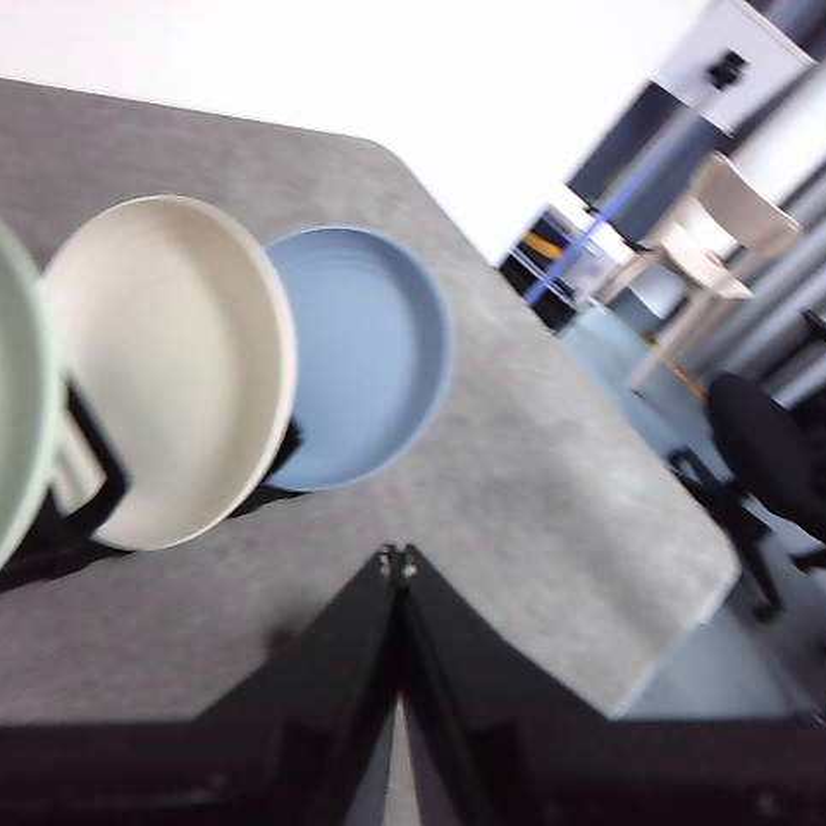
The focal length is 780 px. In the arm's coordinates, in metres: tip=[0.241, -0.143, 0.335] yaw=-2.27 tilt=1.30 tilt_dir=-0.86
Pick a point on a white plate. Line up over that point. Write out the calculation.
White plate: pixel (167, 305)
Spot straight below the gripper: below the image
Offset right in the image ≈ -0.050 m
Offset up in the image ≈ 0.322 m
Image right, in the arm's axes = (cos(yaw), sin(yaw)) = (cos(-2.27), sin(-2.27)) = (-0.644, -0.765)
Image up, in the arm's axes = (-sin(yaw), cos(yaw)) = (0.765, -0.644)
Move = offset right × image right + offset up × image up = -0.050 × (-0.644, -0.765) + 0.322 × (0.765, -0.644) = (0.279, -0.169) m
Target = tip + move = (0.241, -0.143) + (0.279, -0.169) = (0.520, -0.312) m
Length of the move = √(0.279² + (-0.169)²) = 0.326 m
Already lined up (within 0.02 m)? 0.326 ≥ 0.02, so no
